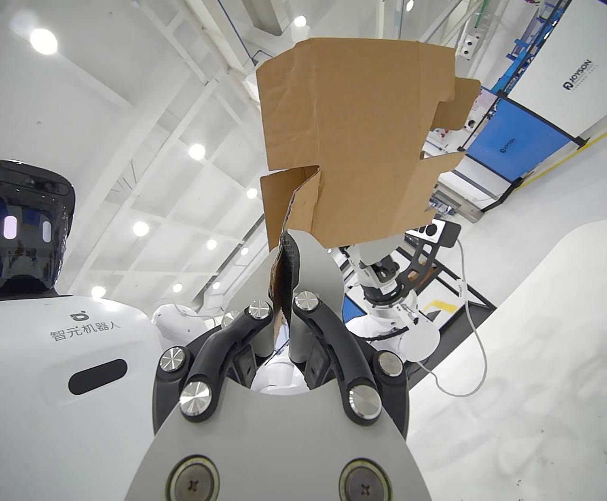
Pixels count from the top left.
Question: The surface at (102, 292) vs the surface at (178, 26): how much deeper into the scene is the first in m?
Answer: 1.08 m

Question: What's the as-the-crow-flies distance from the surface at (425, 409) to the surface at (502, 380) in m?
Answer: 0.18 m

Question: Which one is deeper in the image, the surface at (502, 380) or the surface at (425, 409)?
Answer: the surface at (425, 409)

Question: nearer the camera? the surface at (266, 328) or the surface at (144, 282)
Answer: the surface at (266, 328)

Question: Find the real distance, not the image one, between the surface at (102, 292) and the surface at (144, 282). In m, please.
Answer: 0.63 m

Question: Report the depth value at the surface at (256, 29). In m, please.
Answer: 2.88 m

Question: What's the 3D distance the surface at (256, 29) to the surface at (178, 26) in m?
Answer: 1.05 m

